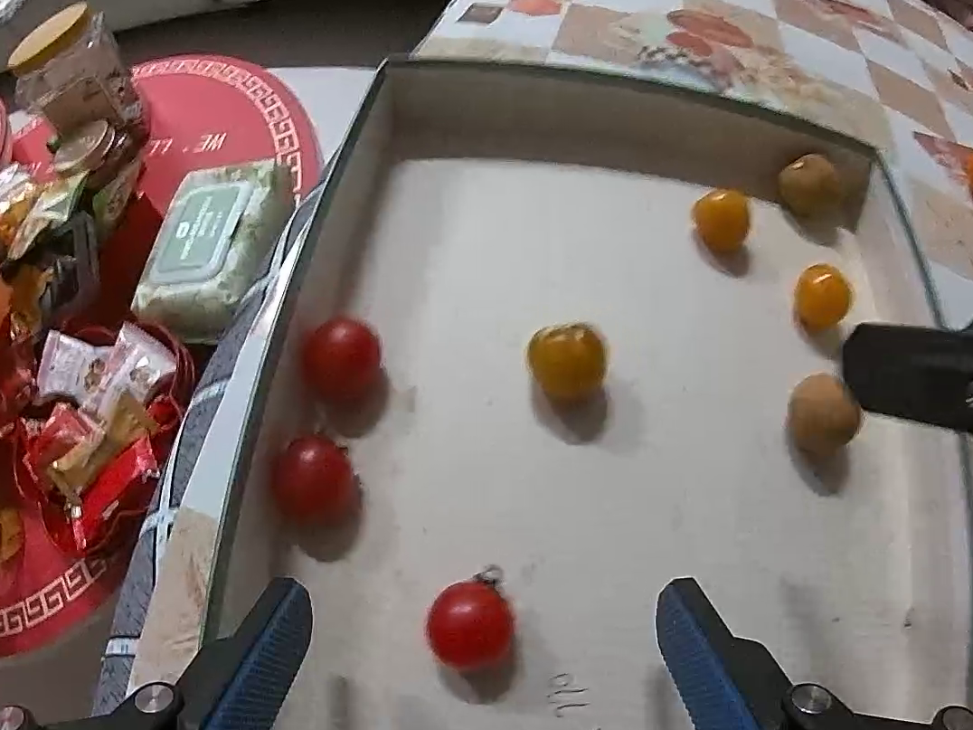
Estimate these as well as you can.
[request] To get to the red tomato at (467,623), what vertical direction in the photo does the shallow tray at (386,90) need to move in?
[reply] Down
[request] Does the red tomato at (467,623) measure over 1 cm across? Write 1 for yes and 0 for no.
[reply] 1
